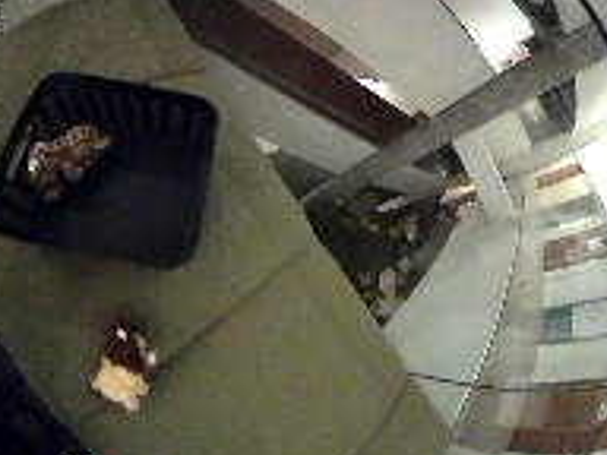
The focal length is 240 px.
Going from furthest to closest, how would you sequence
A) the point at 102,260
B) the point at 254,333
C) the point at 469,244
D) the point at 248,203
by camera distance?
the point at 469,244, the point at 248,203, the point at 254,333, the point at 102,260

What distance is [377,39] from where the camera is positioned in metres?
2.892

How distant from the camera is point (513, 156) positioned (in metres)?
4.542

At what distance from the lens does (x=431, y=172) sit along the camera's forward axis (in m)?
5.955

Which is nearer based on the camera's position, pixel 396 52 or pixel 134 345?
pixel 134 345

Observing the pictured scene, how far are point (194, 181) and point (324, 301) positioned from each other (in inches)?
16.50

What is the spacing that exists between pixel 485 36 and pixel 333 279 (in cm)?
451.4

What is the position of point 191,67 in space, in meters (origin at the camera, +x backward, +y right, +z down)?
(-0.537, -0.318, -0.444)

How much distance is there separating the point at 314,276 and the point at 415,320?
10.852ft

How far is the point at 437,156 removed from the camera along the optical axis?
5641 mm

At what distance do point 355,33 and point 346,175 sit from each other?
3.488 meters

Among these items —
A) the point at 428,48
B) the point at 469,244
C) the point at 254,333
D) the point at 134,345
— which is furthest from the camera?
the point at 469,244

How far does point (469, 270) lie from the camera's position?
3348mm

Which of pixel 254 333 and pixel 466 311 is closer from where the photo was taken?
pixel 254 333

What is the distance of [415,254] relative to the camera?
6309 mm

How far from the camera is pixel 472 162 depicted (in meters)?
3.836

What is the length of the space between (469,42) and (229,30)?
404.8 centimetres

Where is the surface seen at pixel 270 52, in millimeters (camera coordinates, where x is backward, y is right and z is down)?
(-3629, -623, -3199)

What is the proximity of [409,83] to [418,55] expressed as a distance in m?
0.573

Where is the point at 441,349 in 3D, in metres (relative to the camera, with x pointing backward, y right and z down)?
(-2.339, 1.604, 1.448)

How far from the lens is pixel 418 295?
3740 millimetres

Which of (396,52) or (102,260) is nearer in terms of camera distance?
(102,260)

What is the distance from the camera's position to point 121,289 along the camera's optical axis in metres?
0.370
